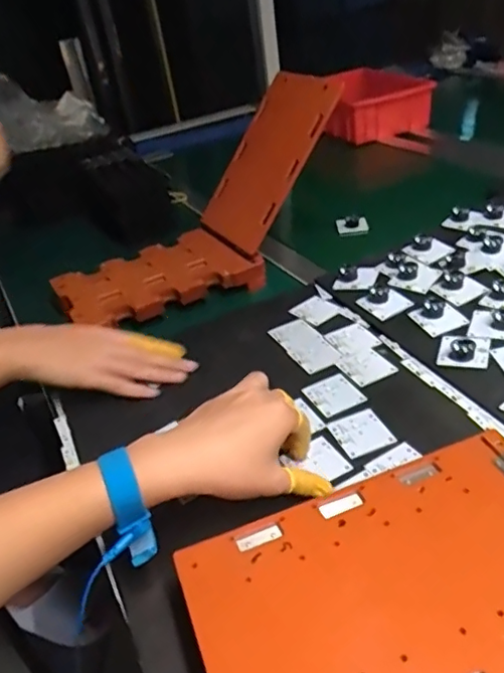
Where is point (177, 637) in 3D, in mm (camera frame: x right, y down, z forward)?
(-46, 186, 350)

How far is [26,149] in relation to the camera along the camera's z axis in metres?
1.08

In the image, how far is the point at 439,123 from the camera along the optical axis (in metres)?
1.68

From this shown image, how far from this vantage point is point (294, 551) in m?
0.36

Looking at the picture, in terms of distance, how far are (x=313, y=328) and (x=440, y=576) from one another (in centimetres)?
34.4

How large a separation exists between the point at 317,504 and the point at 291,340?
0.26 metres

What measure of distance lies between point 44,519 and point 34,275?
77.1 cm

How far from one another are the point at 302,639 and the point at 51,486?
178 mm

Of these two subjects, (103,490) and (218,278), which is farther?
(218,278)

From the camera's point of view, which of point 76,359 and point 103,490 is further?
point 76,359

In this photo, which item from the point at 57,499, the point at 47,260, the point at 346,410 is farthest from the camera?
the point at 47,260

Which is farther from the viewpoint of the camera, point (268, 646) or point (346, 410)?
point (346, 410)

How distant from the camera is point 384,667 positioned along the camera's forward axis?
29.4 cm

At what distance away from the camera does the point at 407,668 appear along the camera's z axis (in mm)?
291

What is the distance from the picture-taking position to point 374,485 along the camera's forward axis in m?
0.40

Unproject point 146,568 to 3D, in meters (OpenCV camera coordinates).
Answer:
(-0.074, 0.162, 0.396)

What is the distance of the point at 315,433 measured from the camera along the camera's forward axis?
500 mm

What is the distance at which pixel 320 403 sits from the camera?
534mm

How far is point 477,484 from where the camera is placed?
1.250ft

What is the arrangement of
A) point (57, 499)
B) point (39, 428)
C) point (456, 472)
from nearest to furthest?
point (57, 499)
point (456, 472)
point (39, 428)

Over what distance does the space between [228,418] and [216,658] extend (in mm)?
152

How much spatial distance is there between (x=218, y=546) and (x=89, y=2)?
6.209 ft

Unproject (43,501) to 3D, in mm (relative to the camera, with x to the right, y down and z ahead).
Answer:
(-128, 102, 354)
